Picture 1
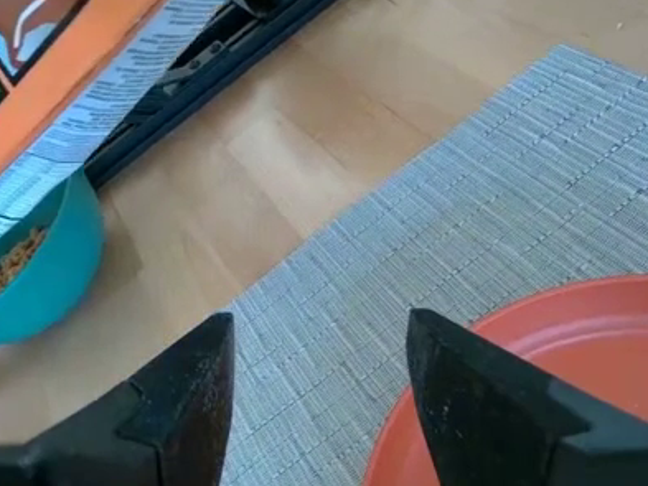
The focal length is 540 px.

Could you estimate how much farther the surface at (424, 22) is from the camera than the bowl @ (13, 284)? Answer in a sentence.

In this image, the surface at (424, 22) is behind the bowl @ (13, 284) by roughly 9.2 cm.

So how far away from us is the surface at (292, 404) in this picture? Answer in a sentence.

The surface at (292, 404) is at a depth of 26.5 cm.

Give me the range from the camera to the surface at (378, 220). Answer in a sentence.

By my estimate, the surface at (378, 220) is 30.6 cm from the camera.

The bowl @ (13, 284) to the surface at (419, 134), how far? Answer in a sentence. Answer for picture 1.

The distance from the bowl @ (13, 284) to the surface at (419, 134) is 25.4 cm.

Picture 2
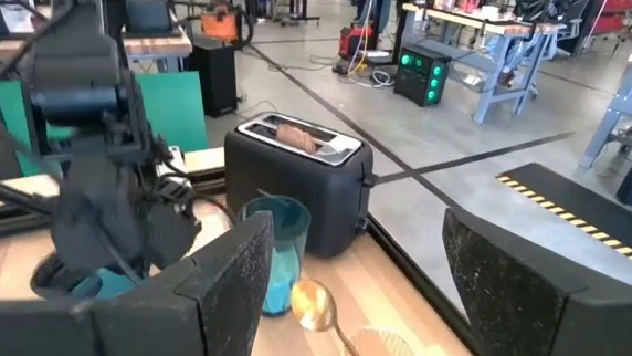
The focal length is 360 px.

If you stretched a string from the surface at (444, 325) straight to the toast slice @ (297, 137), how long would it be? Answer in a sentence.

Measured in 3D, the distance from the surface at (444, 325) to the toast slice @ (297, 137) is 36.1 cm.

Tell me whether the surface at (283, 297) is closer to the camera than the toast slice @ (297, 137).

Yes.

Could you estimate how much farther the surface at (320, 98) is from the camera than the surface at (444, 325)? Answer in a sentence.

How much farther the surface at (320, 98) is than the surface at (444, 325) from the camera: 328.2 cm.

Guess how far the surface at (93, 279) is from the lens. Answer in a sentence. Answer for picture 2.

The distance from the camera to the surface at (93, 279) is 33.8 cm.

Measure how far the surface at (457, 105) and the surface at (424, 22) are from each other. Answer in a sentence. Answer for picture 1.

In the real scene, the surface at (457, 105) and the surface at (424, 22) are separated by 8.9 cm, point to point.

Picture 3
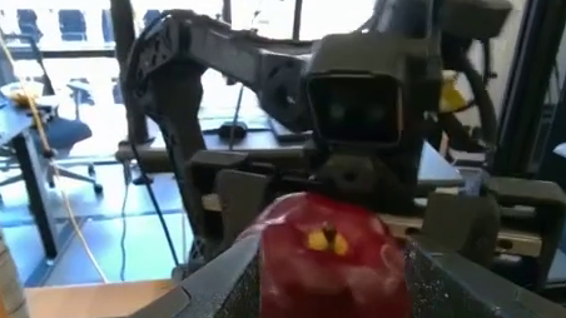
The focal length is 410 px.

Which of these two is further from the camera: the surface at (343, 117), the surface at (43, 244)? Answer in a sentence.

From the camera's viewpoint, the farther of the surface at (343, 117) and the surface at (43, 244) is the surface at (43, 244).

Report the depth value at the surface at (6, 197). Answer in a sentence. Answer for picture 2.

Relative to the camera, the surface at (6, 197) sits at a depth of 59.4 cm.

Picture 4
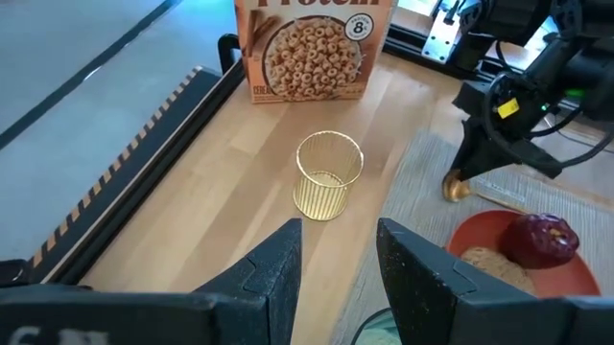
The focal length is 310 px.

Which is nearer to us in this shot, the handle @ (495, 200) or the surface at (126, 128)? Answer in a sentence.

Between the handle @ (495, 200) and the surface at (126, 128), the one that comes first in depth is the handle @ (495, 200).

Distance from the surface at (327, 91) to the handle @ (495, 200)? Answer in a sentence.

A string stretched from the handle @ (495, 200) to the surface at (327, 91) would measure 32.4 cm.

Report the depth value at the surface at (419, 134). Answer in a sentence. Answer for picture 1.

The distance between the lens and the surface at (419, 134) is 32.9 cm.

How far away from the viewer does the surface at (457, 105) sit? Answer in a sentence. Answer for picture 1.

The surface at (457, 105) is at a depth of 33.0 cm.

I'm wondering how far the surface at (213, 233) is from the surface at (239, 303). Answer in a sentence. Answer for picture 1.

The direct distance between the surface at (239, 303) and the surface at (213, 233) works out to 6.3 cm.

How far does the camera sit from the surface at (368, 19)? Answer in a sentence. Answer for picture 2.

The estimated depth of the surface at (368, 19) from the camera is 471.5 cm.

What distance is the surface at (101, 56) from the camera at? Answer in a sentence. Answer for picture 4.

The camera is separated from the surface at (101, 56) by 179.3 cm.

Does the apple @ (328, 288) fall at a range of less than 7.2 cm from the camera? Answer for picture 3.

No.

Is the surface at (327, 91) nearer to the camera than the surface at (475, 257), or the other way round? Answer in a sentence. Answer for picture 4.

Between the surface at (475, 257) and the surface at (327, 91), the one that comes first in depth is the surface at (475, 257).

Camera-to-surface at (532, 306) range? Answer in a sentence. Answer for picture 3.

From where the picture was taken, the surface at (532, 306) is about 6.4 cm away.

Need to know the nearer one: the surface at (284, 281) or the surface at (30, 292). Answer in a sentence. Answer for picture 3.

From the camera's viewpoint, the closer of the surface at (284, 281) and the surface at (30, 292) is the surface at (284, 281).

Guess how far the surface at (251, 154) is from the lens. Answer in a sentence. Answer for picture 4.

The photo places the surface at (251, 154) at a depth of 48.9 cm.

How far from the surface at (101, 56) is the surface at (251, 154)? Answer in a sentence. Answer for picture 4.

The segment joining the surface at (251, 154) and the surface at (101, 56) has a length of 184.8 cm.

